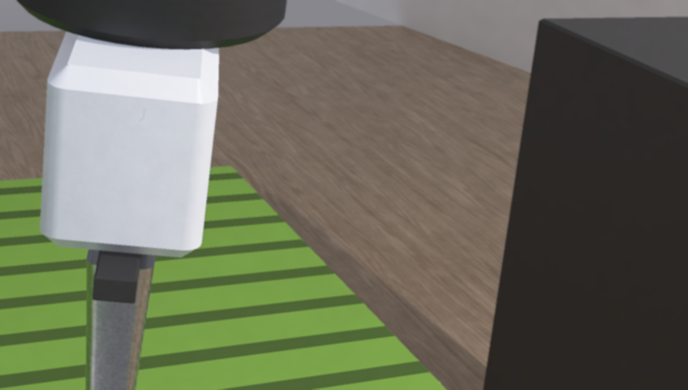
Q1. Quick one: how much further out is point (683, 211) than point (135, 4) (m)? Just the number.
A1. 1.14

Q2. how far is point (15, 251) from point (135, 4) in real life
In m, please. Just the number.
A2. 0.75

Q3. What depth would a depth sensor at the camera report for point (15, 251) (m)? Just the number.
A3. 0.97

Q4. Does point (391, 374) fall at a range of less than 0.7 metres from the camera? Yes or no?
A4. no

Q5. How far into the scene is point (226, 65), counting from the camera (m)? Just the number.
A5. 4.26

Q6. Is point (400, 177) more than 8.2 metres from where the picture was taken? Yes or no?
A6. no

